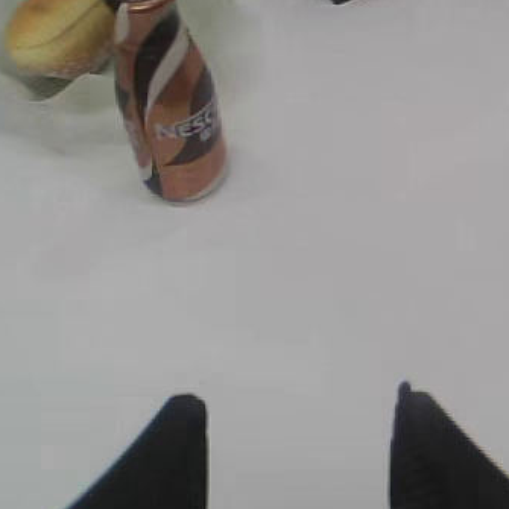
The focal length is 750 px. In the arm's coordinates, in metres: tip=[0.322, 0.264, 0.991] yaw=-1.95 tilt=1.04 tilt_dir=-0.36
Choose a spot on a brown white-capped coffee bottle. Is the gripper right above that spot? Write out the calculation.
Brown white-capped coffee bottle: pixel (169, 76)
Going straight down, the gripper lands: below the picture
Error right in the picture ≈ -0.072 m
Error up in the picture ≈ 0.276 m
Picture right, in the arm's axes = (cos(yaw), sin(yaw)) = (cos(-1.95), sin(-1.95)) = (-0.370, -0.929)
Picture up, in the arm's axes = (-sin(yaw), cos(yaw)) = (0.929, -0.370)
Move = error right × picture right + error up × picture up = -0.072 × (-0.370, -0.929) + 0.276 × (0.929, -0.370) = (0.283, -0.035) m
Target = tip + move = (0.322, 0.264) + (0.283, -0.035) = (0.605, 0.229) m
Distance to move = √(0.283² + (-0.035)²) = 0.285 m
Lined up (within 0.02 m)? 0.285 ≥ 0.02, so no
